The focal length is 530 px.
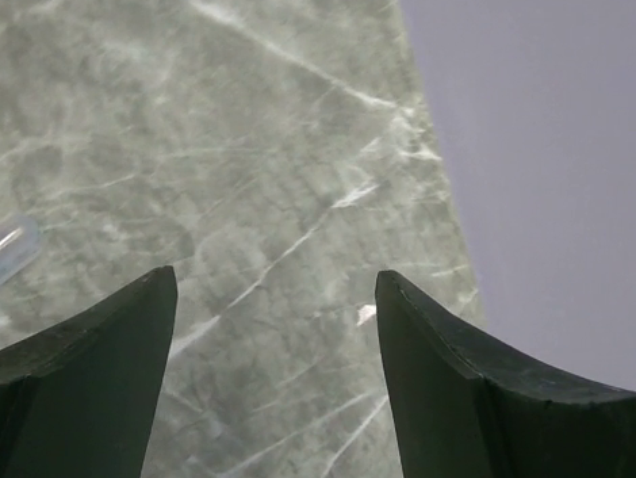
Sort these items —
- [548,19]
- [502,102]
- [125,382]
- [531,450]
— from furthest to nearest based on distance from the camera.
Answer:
[502,102]
[548,19]
[125,382]
[531,450]

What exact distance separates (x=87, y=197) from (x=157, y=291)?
2.87 inches

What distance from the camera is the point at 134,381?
0.371 ft

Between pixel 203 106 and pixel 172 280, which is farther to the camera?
pixel 203 106

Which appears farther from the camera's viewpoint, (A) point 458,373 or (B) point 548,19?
(B) point 548,19

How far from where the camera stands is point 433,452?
0.091m

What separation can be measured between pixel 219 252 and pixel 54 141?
0.076 metres

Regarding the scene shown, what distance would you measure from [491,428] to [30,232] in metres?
0.160

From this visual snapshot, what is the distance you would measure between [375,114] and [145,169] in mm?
131

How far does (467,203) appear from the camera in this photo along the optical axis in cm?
32.1

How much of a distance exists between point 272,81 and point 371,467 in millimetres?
197

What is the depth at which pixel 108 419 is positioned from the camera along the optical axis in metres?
0.099

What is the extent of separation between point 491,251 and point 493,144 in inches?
2.62

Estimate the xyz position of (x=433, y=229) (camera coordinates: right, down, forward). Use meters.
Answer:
(0.066, -0.006, 0.308)

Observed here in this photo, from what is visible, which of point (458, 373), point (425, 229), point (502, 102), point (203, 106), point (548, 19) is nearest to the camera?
point (458, 373)

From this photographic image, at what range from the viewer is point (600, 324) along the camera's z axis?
28.9cm

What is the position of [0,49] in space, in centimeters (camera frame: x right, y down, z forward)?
(-10.4, -6.2, 16.5)

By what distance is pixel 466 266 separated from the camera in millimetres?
328

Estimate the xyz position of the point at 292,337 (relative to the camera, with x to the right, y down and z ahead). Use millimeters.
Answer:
(-12, 44, 243)

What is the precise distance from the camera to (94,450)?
0.300ft

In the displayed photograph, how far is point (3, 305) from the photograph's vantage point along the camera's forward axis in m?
0.167

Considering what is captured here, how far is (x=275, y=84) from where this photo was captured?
0.236 metres
